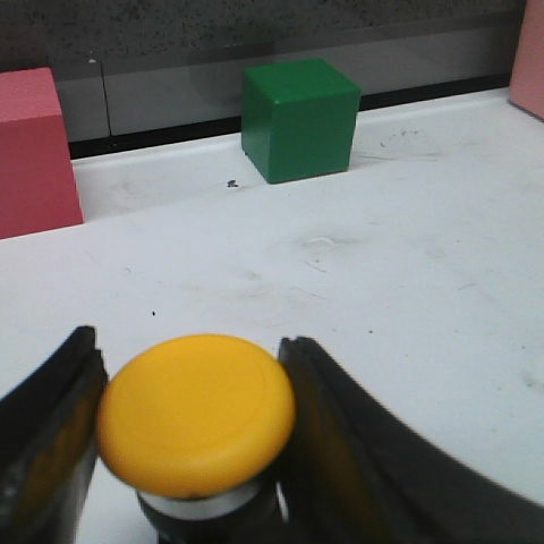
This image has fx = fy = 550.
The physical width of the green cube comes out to 6.4 cm.
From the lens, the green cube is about 28.1 cm away.
